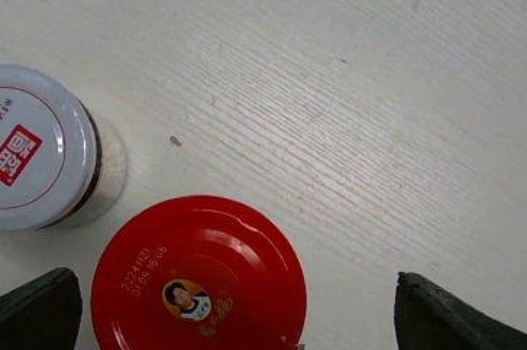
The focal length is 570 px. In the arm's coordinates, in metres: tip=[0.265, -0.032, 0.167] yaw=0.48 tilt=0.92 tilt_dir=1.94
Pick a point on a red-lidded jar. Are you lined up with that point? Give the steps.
Red-lidded jar: pixel (200, 282)
Where the gripper would land if lowered vertically: (228, 277)
Offset right in the image ≈ -0.008 m
Offset up in the image ≈ -0.002 m
Image right, in the arm's axes = (cos(yaw), sin(yaw)) = (cos(0.48), sin(0.48)) = (0.887, 0.462)
Image up, in the arm's axes = (-sin(yaw), cos(yaw)) = (-0.462, 0.887)
Move = offset right × image right + offset up × image up = -0.008 × (0.887, 0.462) + (-0.002) × (-0.462, 0.887) = (-0.006, -0.005) m
New position = tip + move = (0.265, -0.032) + (-0.006, -0.005) = (0.259, -0.037) m
Distance to move = √((-0.006)² + (-0.005)²) = 0.008 m
Lined up (within 0.02 m)? 0.008 < 0.02, so yes
